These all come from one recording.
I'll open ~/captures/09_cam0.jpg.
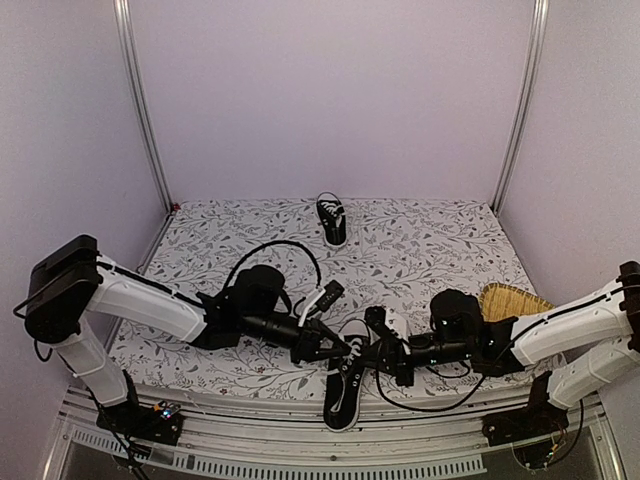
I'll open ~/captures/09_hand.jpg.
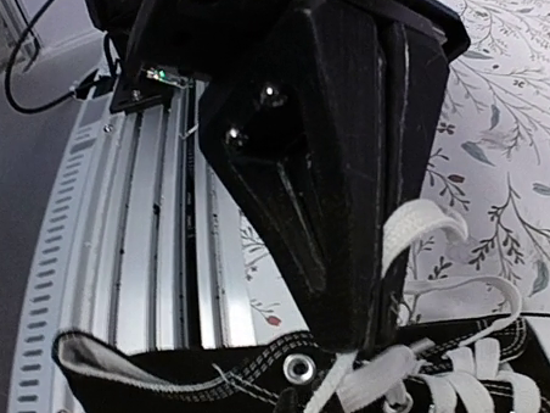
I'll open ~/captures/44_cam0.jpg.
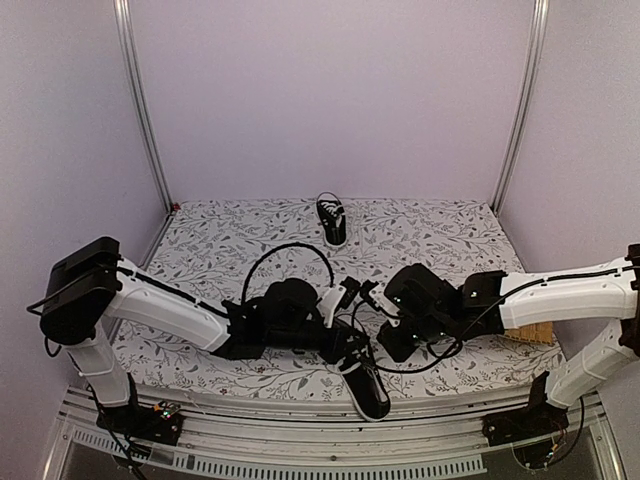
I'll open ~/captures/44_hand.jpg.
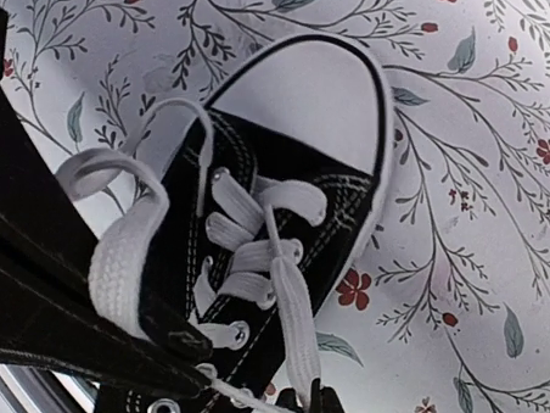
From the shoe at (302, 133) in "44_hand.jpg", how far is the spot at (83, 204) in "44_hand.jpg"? 4.8 inches
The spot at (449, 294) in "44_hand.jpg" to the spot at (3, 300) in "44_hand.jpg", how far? 6.9 inches
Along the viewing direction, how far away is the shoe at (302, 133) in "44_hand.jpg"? 6.0 inches
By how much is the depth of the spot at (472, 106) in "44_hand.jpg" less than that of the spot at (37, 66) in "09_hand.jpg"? 15.4 inches
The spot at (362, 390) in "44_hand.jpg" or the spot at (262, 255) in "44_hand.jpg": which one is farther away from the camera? the spot at (362, 390) in "44_hand.jpg"
